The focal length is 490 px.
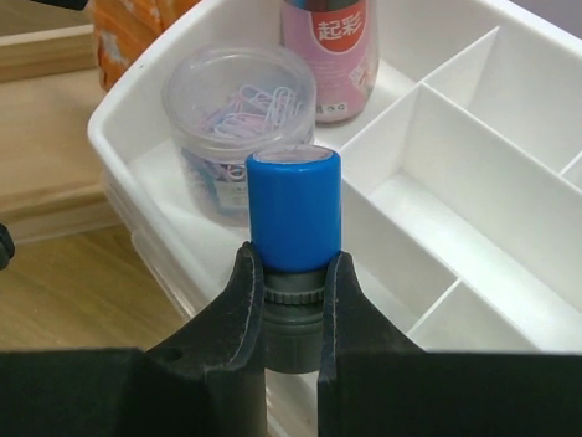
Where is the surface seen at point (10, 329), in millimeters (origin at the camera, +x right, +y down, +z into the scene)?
(-228, 90, 411)

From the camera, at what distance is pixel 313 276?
0.123 meters

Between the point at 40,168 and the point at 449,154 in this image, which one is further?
the point at 40,168

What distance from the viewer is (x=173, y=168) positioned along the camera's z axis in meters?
0.235

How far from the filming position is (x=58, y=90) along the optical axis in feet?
1.826

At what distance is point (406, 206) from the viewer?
0.218m

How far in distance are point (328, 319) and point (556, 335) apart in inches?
5.24

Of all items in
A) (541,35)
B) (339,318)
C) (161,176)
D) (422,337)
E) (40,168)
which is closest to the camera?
(339,318)

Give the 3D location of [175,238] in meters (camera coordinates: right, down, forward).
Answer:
(-0.044, 0.008, 0.191)

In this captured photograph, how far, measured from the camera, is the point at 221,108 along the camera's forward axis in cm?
19.8

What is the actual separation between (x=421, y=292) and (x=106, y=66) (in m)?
0.385

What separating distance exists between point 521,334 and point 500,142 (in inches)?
2.84

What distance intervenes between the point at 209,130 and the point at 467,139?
0.333ft

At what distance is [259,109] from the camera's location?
0.197 meters

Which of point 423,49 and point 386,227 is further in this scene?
point 423,49

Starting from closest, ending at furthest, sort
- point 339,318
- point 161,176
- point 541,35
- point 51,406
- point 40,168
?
1. point 51,406
2. point 339,318
3. point 541,35
4. point 161,176
5. point 40,168

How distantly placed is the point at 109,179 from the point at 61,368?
0.197 meters

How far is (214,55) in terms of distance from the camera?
207 mm

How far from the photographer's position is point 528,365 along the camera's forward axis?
0.033 m

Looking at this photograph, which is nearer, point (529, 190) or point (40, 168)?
point (529, 190)

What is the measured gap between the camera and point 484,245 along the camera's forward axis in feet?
0.676

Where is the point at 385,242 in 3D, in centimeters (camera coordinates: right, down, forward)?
(3.4, 0.9, 17.6)

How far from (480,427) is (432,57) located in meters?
0.246
